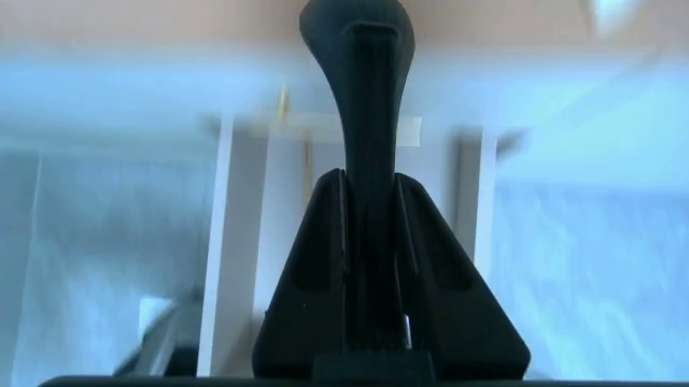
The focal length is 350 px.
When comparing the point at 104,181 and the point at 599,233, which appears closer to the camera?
the point at 599,233

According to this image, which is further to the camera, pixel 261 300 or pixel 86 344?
pixel 86 344

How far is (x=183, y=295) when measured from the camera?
1.06 metres

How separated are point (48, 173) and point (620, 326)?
1.67m

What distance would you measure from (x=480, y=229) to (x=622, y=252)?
2.160ft

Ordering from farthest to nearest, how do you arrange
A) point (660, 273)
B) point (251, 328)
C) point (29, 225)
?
point (29, 225)
point (660, 273)
point (251, 328)

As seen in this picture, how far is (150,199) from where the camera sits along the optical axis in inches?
42.87

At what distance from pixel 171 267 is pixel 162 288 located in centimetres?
7.3

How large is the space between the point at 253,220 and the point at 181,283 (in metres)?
0.65

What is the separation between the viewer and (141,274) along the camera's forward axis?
1.08m

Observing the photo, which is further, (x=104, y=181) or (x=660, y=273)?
(x=104, y=181)

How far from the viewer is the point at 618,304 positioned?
843 millimetres

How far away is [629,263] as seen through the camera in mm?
849

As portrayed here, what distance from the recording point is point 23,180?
1.03m

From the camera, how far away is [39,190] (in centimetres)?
109.5

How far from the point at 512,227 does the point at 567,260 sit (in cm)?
15.5

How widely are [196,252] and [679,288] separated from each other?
49.86 inches

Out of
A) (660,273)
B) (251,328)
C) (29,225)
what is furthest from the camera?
(29,225)

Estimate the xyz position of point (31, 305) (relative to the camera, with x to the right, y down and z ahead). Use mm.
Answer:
(-1000, 366, 1133)

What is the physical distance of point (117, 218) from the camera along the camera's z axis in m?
1.10

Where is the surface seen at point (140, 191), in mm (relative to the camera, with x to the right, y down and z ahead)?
(-625, -4, 1093)

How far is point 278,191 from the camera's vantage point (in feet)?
1.95

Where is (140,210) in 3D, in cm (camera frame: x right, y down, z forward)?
(-62.4, 5.3, 109.1)
